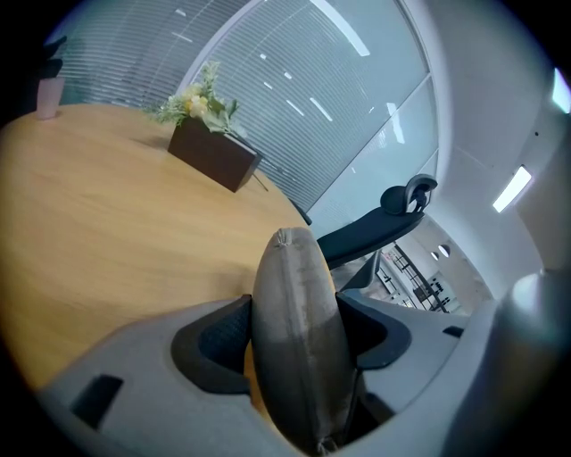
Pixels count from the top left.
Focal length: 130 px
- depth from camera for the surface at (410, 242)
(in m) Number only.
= 3.026
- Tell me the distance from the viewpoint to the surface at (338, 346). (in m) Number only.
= 0.062
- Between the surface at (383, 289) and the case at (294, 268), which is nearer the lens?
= case at (294, 268)
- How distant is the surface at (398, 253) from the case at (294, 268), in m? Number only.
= 4.350
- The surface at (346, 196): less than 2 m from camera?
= yes
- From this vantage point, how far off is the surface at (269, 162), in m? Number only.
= 0.736
